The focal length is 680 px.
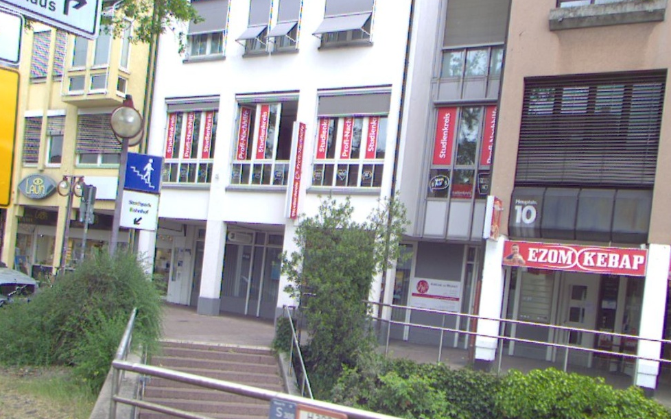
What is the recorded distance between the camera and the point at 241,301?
81.1 ft

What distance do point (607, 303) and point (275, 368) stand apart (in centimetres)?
973

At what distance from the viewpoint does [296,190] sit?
67.9ft

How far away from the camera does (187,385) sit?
13212 mm

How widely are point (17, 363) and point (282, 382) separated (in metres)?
7.35

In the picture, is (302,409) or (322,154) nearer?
(302,409)

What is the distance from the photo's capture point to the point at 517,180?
15206mm

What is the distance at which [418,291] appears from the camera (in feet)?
69.7

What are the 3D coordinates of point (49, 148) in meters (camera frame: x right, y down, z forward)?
(-11.38, -2.30, 27.23)

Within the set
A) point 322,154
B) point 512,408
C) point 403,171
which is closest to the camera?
point 512,408

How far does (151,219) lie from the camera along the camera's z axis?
13.8 meters

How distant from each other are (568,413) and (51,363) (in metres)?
8.09

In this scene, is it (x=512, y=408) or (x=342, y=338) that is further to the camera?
(x=342, y=338)

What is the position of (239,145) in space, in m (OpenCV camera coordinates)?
(-3.19, -2.01, 22.82)

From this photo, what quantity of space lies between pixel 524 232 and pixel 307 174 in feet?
25.8

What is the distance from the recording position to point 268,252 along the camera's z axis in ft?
81.2

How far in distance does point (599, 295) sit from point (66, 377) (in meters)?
15.5

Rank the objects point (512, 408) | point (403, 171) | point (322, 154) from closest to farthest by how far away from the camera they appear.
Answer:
point (512, 408) → point (403, 171) → point (322, 154)

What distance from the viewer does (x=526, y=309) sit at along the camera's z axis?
19.4 meters

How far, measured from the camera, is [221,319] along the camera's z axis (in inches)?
839

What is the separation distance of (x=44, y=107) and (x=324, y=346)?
19110mm

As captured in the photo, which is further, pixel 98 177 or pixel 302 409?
pixel 98 177

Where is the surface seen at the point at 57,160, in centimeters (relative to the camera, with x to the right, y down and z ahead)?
(-1217, -204, 2999)
